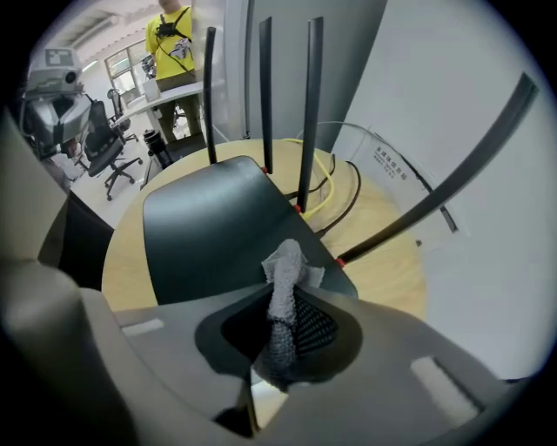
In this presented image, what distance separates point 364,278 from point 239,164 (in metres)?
0.247

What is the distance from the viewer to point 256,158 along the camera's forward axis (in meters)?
0.261

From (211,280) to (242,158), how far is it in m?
0.172

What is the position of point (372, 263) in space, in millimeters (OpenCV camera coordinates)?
(145, 70, 175)

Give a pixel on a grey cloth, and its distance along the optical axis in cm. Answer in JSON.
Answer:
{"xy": [285, 306], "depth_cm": 8.1}

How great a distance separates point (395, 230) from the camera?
0.239ft

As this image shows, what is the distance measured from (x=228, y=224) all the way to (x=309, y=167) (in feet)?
0.335

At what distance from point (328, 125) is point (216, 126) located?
470mm

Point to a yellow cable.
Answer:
(332, 186)

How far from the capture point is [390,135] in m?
0.221

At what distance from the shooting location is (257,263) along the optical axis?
117mm

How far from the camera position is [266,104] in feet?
0.405

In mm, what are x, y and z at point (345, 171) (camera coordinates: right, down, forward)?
(153, -111, 279)

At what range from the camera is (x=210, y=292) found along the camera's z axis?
3.91 inches

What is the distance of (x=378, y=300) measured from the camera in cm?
14.7

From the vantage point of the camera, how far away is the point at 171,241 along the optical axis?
0.115 meters

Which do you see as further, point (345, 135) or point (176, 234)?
point (345, 135)

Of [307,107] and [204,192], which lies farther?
[204,192]

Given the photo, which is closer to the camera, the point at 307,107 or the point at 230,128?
the point at 307,107
